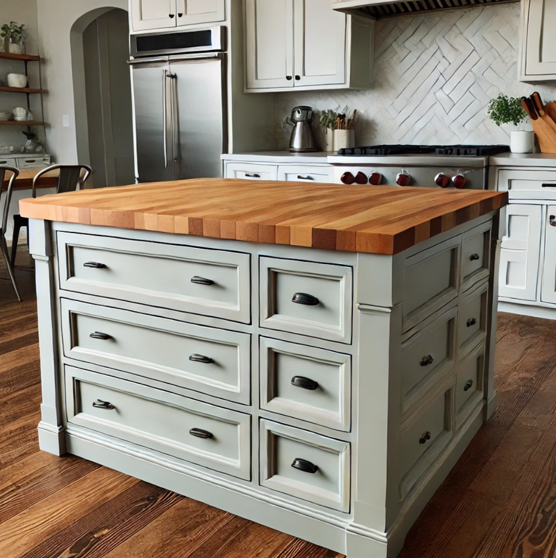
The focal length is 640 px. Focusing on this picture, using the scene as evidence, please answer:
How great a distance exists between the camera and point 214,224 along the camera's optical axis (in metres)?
1.60

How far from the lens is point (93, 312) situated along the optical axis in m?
1.95

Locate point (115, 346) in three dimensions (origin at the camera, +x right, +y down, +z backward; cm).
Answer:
(-49, 20, -193)

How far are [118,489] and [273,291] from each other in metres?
0.81

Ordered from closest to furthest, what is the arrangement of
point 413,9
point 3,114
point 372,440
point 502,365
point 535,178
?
point 372,440 → point 502,365 → point 535,178 → point 413,9 → point 3,114

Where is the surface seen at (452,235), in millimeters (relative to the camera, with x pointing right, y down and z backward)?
(489, -123, -1795)

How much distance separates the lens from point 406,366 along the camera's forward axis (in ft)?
5.20

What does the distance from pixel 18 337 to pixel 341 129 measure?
2.68 meters

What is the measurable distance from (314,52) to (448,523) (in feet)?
11.6

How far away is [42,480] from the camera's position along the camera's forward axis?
75.9 inches

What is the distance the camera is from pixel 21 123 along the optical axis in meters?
6.46

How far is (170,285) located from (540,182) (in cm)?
254

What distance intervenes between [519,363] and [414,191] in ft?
3.85

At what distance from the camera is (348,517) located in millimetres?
1569

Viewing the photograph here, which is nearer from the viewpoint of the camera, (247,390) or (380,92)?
(247,390)

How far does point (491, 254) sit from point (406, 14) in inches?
110

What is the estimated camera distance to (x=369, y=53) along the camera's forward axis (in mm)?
4522

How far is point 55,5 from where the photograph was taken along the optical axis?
21.2 feet

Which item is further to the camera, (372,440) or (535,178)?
(535,178)

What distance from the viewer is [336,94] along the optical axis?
484 centimetres

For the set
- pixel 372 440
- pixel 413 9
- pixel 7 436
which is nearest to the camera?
pixel 372 440

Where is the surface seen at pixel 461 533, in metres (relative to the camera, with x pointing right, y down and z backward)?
(0.48, 0.66, -1.65)

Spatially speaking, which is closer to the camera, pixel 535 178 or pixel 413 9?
pixel 535 178
